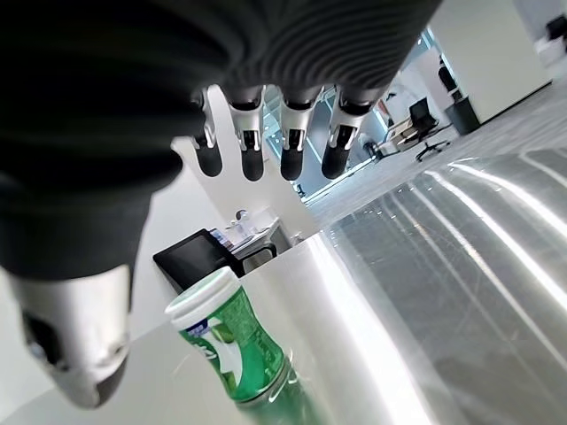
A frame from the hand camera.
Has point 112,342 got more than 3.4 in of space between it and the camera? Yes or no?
No.
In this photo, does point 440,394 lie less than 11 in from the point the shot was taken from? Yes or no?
Yes.
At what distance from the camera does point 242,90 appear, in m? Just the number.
0.136
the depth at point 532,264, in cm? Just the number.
23.6
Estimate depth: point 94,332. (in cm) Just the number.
6.3
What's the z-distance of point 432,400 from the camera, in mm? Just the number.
187
